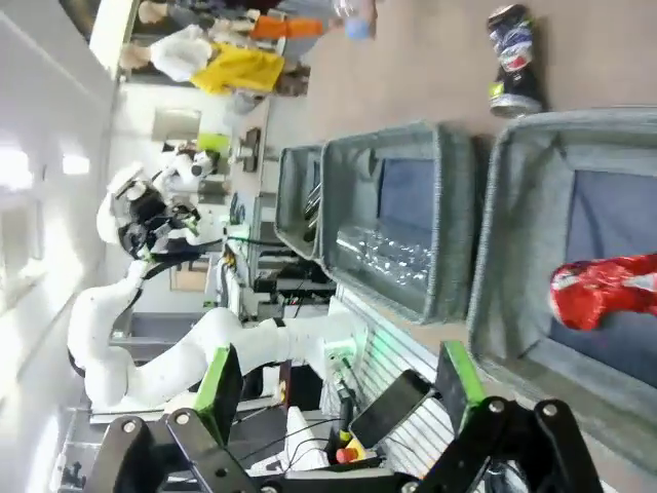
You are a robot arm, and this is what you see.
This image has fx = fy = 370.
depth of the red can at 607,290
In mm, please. Around 223 mm.
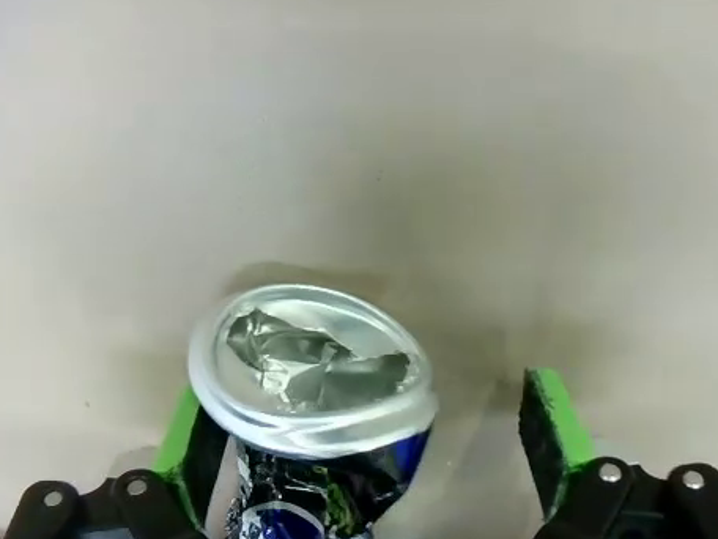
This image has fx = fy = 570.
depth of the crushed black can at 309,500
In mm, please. Around 127 mm.
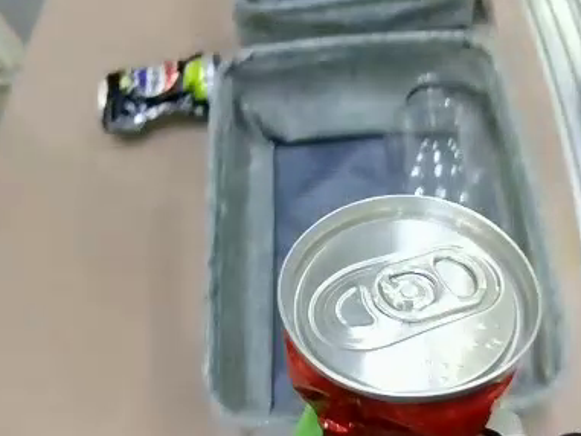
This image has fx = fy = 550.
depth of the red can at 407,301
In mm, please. Around 103 mm.
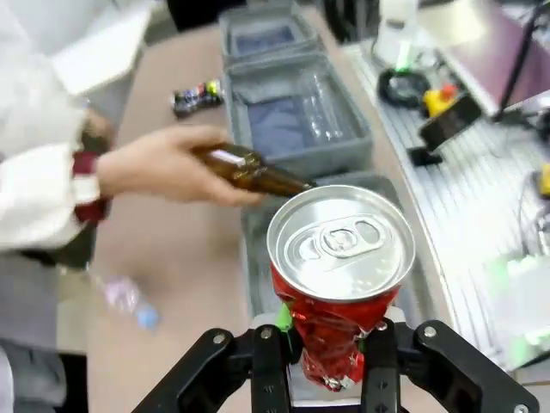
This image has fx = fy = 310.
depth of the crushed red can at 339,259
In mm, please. Around 101 mm.
